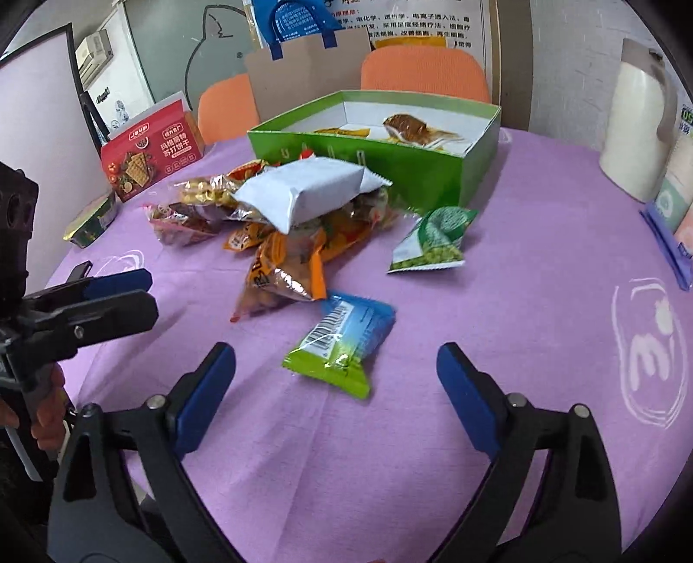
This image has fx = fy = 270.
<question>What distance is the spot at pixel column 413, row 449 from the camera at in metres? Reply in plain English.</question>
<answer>The range from the camera to the spot at pixel column 413, row 449 is 0.111 m.</answer>
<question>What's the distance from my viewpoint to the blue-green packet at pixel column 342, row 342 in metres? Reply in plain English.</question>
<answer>The blue-green packet at pixel column 342, row 342 is at a depth of 0.137 m.</answer>
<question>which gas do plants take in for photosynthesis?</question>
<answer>Carbon dioxide</answer>
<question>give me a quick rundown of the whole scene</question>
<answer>A table with a purple cloth holds a pile of wrapped snack packets, with an open green box behind them and a red box off to the left. A pale jug stands at the right, and orange chairs and a paper bag are in the background. Black gripper fingers with blue pads reach in from the bottom, and part of another gripper shows on the left.</answer>
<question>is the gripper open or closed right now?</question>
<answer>The gripper is open, with its two blue-padded fingers spread apart.</answer>
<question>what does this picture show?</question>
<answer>It shows a gripper's view of snack packets and a green box on a purple-covered table.</answer>
